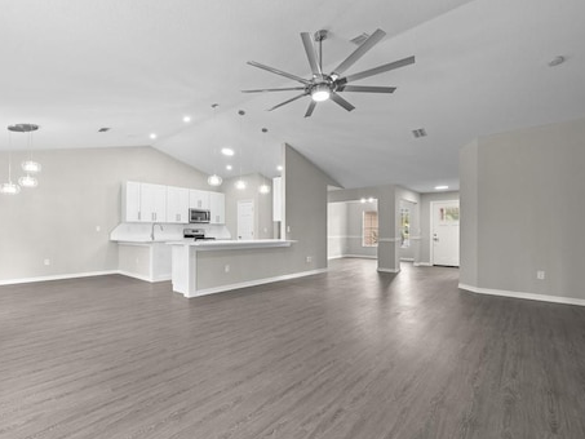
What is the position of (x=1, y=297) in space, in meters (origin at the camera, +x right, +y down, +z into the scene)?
(-4.79, 1.29, 4.95)

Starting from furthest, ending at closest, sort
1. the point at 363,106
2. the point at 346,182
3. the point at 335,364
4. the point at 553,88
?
the point at 346,182, the point at 363,106, the point at 553,88, the point at 335,364

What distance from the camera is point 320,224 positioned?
8654 millimetres

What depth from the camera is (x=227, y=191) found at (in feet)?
33.9

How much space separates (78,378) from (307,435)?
1.78 meters

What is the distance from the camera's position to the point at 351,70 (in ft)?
14.5

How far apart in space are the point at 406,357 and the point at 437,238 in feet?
28.3

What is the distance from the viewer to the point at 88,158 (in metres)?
7.41

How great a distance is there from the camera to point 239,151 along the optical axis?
821 cm

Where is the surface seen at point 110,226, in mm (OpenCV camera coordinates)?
(-4522, 180, 7827)

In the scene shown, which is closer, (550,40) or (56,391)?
(56,391)

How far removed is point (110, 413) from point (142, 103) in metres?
4.01

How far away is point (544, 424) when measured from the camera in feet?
6.86

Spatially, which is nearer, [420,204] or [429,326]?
[429,326]

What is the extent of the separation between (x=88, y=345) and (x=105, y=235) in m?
5.46

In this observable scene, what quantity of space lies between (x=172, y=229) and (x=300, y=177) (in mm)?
3829

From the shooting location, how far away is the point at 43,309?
431cm

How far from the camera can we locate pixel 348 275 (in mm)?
8289

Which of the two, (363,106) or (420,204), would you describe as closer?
(363,106)

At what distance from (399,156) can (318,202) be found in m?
2.11

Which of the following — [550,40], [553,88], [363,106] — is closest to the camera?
[550,40]

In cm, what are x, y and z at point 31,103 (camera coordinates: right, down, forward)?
(-311, -137, 370)

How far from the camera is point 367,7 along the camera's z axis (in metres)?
2.91
